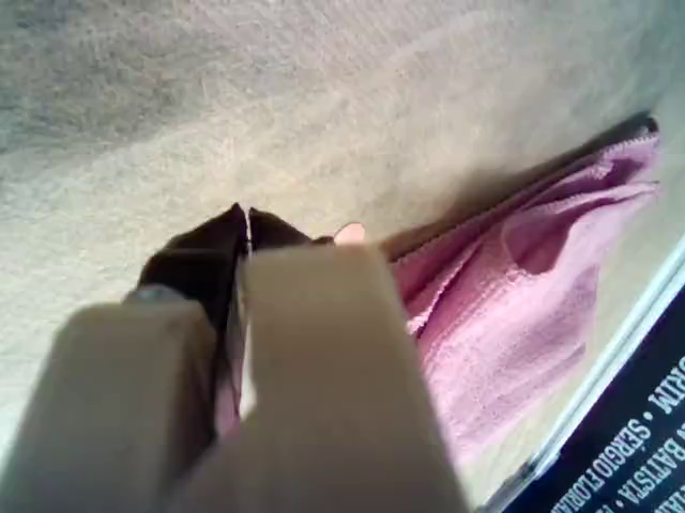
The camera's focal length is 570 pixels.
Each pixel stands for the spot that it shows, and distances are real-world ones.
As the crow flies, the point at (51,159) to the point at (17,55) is 1.4 cm.
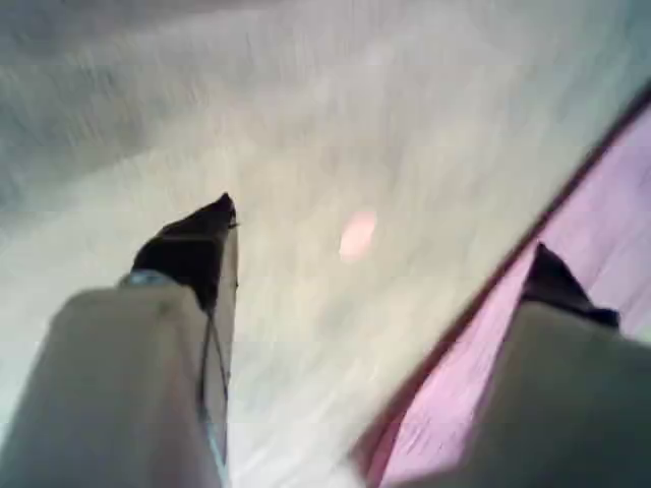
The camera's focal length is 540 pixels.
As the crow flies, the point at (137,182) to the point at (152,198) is 0.4 cm.
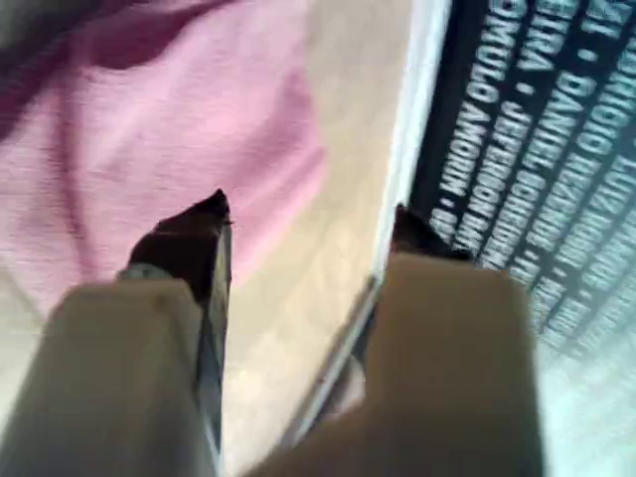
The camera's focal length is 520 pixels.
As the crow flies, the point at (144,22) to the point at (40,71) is 3.5 cm.
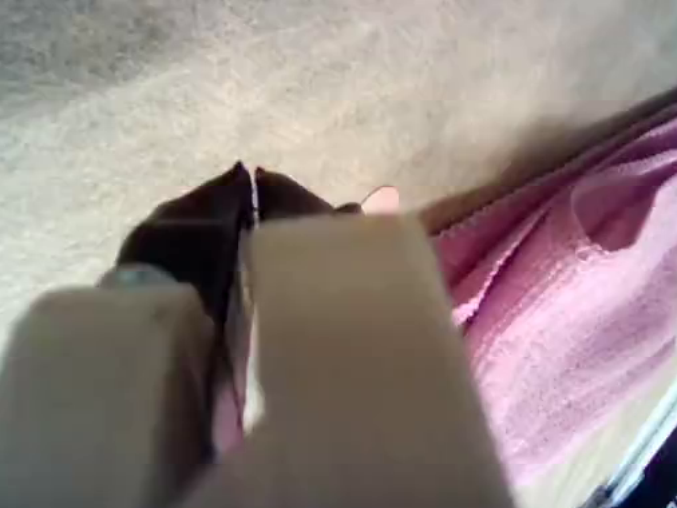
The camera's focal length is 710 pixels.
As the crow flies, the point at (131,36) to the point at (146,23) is 0.2 cm.
